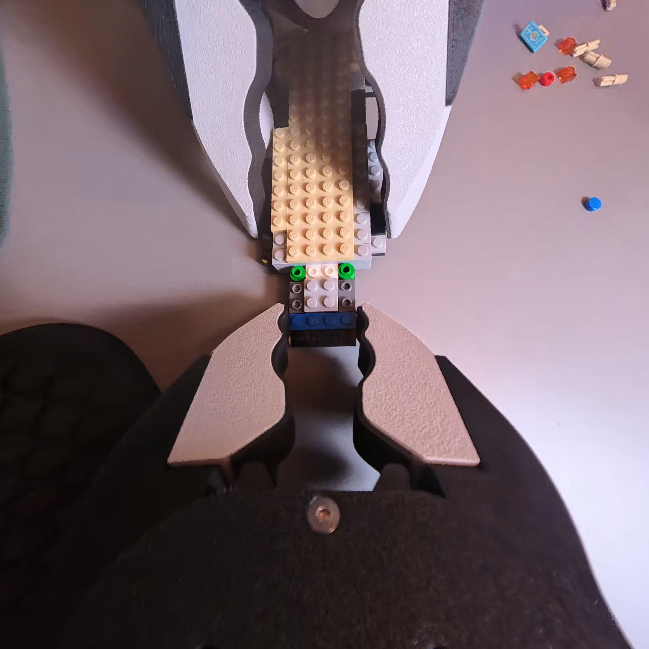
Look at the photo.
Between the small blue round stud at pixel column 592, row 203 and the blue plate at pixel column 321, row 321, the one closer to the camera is the blue plate.
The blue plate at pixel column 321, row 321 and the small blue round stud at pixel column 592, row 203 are 18 centimeters apart.
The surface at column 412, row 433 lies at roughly 7 centimeters from the camera.
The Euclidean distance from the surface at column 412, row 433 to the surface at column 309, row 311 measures 8 centimeters.
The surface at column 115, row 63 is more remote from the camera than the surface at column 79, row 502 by 5 centimeters.
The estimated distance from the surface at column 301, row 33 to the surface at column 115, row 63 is 11 centimeters.
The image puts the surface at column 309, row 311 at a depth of 13 centimeters.
